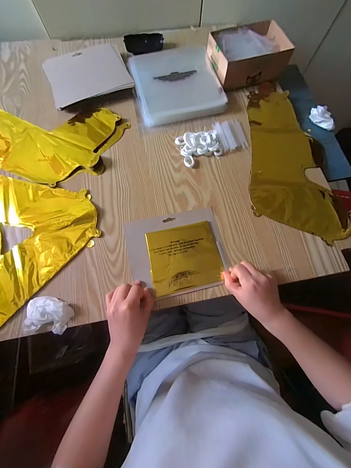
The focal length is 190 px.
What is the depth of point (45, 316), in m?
0.331
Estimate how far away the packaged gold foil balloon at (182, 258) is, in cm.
39.1
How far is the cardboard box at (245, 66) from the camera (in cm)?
50.9
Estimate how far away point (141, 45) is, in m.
0.544
